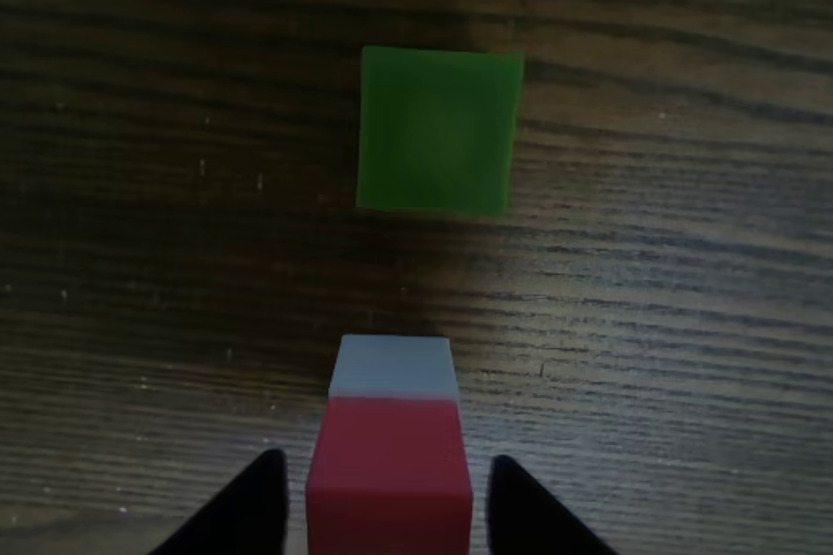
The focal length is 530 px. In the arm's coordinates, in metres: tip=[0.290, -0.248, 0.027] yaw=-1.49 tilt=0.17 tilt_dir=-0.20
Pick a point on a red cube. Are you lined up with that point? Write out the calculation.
Red cube: at (389, 502)
Going straight down, the gripper lands at: (381, 486)
Gap right in the image: about 0.002 m
Gap up in the image: about 0.010 m (as if seen from straight overhead; perspective puts the point's pixel below the landing spot)
Image right, in the arm's axes = (cos(yaw), sin(yaw)) = (cos(-1.49), sin(-1.49)) = (0.081, -0.997)
Image up, in the arm's axes = (-sin(yaw), cos(yaw)) = (0.997, 0.081)
Move = gap right * image right + gap up * image up = 0.002 * (0.081, -0.997) + 0.010 * (0.997, 0.081) = (0.010, -0.001) m
Goal = tip + move = (0.290, -0.248) + (0.010, -0.001) = (0.300, -0.249) m
Length of the move = sqrt(0.010^2 + (-0.001)^2) = 0.010 m
Lined up (within 0.02 m)? 0.010 < 0.02, so yes
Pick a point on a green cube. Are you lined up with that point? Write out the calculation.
Green cube: at (440, 130)
Going straight down, the gripper lands at: (381, 486)
Gap right in the image: about 0.010 m
Gap up in the image: about 0.063 m
Image right, in the arm's axes = (cos(yaw), sin(yaw)) = (cos(-1.49), sin(-1.49)) = (0.081, -0.997)
Image up, in the arm's axes = (-sin(yaw), cos(yaw)) = (0.997, 0.081)
Move = gap right * image right + gap up * image up = 0.010 * (0.081, -0.997) + 0.063 * (0.997, 0.081) = (0.064, -0.005) m
Goal = tip + move = (0.290, -0.248) + (0.064, -0.005) = (0.354, -0.253) m
Length of the move = sqrt(0.064^2 + (-0.005)^2) = 0.064 m
Lined up (within 0.02 m)? 0.064 >= 0.02, so no
